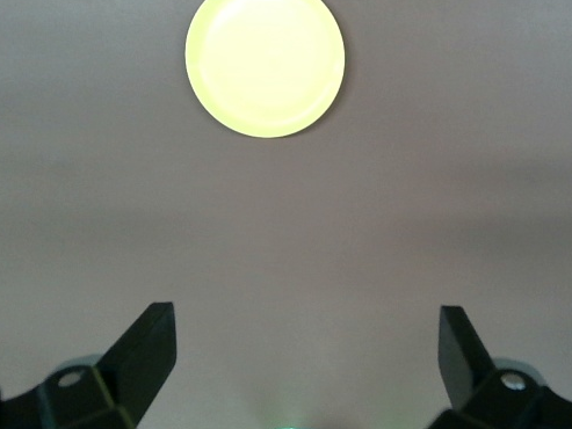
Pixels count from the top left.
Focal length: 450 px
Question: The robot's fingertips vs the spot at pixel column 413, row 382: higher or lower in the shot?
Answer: Higher.

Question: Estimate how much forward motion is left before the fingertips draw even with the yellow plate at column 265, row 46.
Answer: Approximately 38.4 cm.

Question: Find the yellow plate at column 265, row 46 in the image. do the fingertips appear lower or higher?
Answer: Lower.

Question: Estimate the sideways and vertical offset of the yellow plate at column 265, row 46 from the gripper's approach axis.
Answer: Left: 7.6 cm; up: 14.2 cm.

